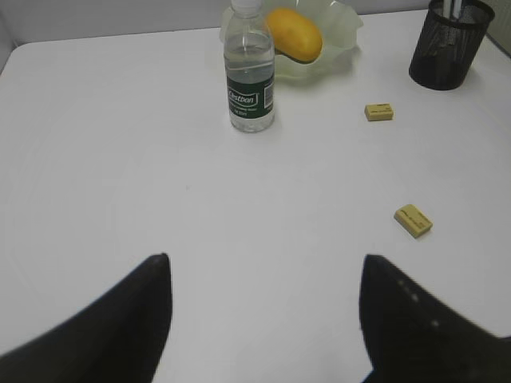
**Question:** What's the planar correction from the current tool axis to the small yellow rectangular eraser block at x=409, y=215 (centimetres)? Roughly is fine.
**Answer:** 16 centimetres to the right and 11 centimetres down

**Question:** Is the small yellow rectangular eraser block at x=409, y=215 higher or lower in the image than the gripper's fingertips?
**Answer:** higher

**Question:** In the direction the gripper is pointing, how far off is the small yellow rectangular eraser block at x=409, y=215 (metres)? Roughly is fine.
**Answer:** about 0.27 metres

